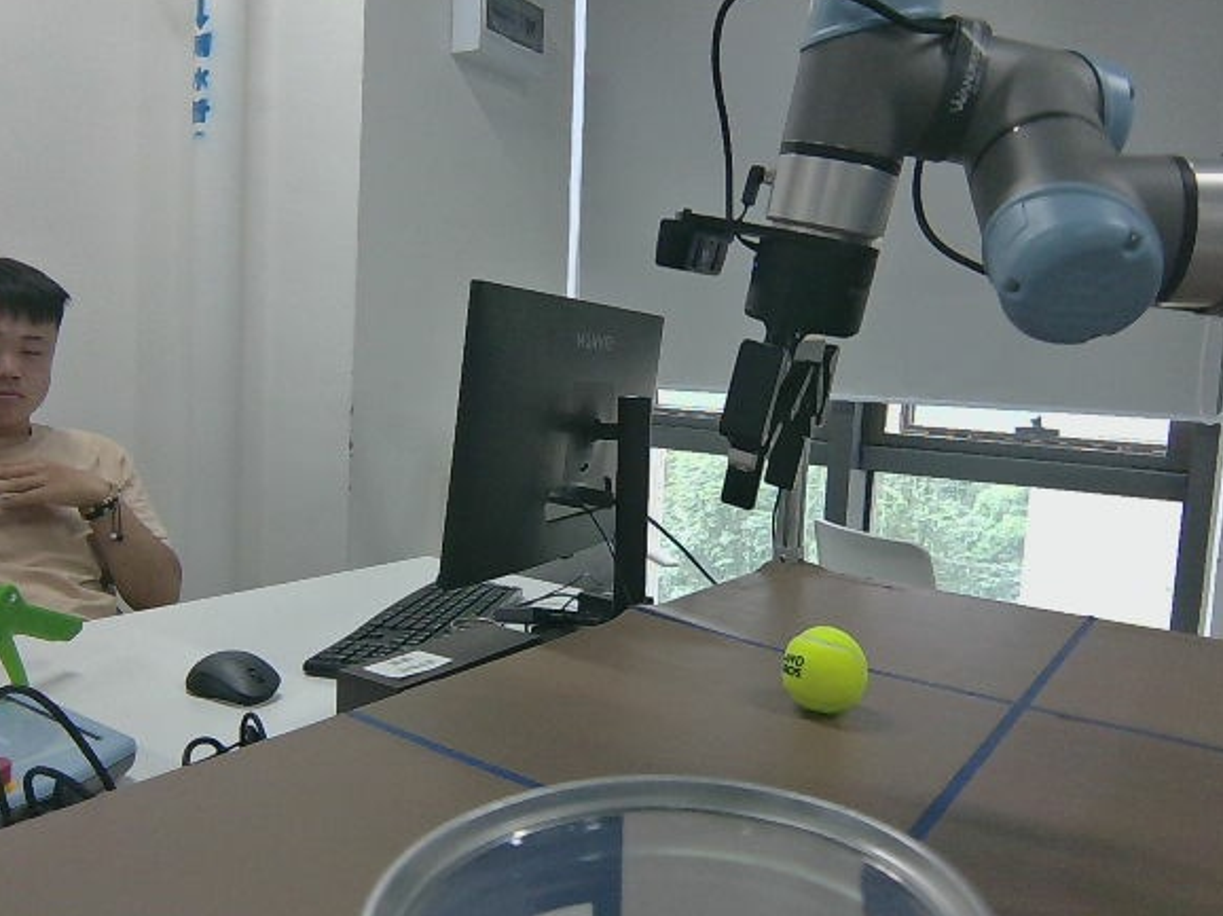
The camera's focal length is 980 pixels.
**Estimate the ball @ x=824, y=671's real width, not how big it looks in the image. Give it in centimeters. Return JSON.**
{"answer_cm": 6.8}

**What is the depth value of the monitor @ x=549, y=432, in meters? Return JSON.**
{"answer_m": 1.131}

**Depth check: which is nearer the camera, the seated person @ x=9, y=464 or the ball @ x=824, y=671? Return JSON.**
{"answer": "ball"}

